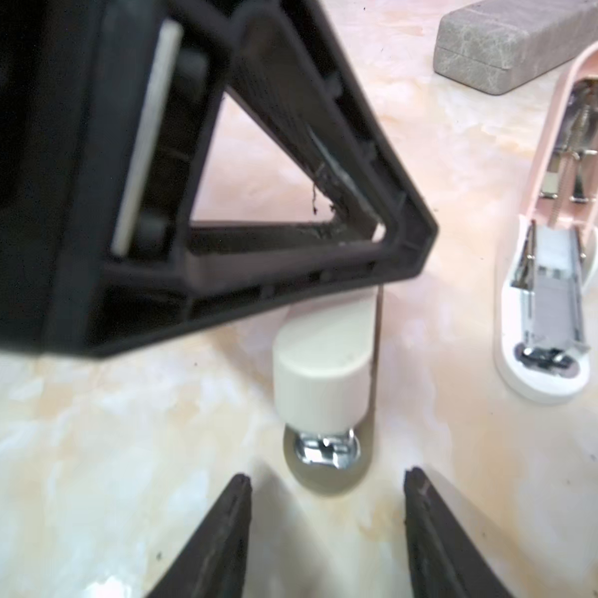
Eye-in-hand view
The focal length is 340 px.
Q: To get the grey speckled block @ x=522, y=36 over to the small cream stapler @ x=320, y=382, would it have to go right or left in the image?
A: Left
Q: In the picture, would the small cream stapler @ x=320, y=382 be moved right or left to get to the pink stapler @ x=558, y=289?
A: Right
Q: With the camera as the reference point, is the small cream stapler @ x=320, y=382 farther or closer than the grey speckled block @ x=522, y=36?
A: Closer
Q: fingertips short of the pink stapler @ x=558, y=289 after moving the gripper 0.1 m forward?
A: No
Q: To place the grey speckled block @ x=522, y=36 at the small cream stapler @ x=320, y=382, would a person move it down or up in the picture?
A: Down
